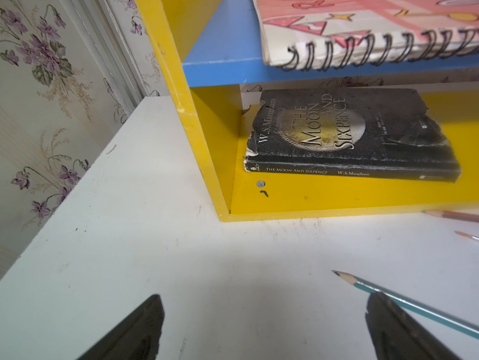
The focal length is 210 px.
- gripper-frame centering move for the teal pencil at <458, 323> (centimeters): 13.6 to the right and 6.2 down
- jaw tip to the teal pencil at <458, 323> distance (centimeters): 15.2
